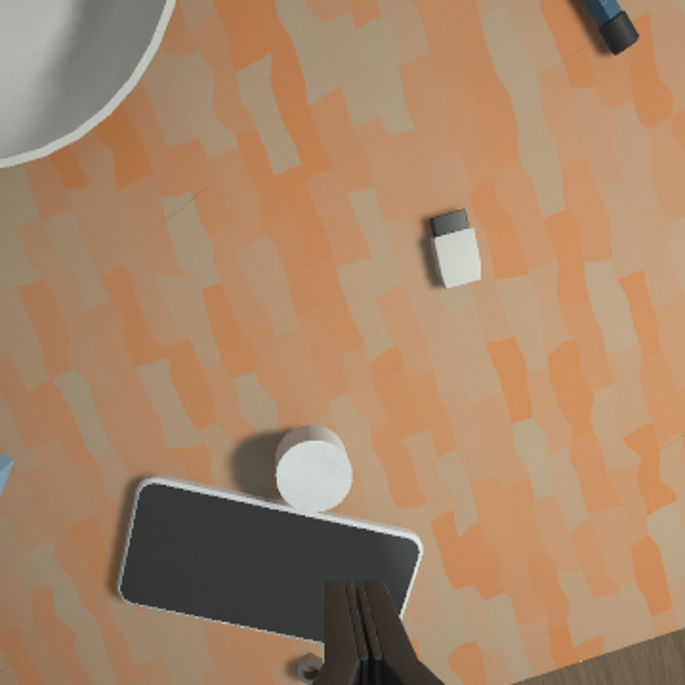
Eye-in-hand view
For the fingers to line up with the phone, the hand should shift 3.0 cm to the left.
In the pointing direction, the distance still to close between the jaws and pixel (x=514, y=260) is 15.7 cm.
The lateral move that lines the hand up with the nut is 0.4 cm to the left.
To grasp pixel (x=224, y=0), the jaws have to slide left.
Seen from the wrist camera, the plug is offset from the fingertips by 5.8 cm to the right.
Seen from the wrist camera, the cylinder is offset from the fingertips by 0.3 cm to the left.
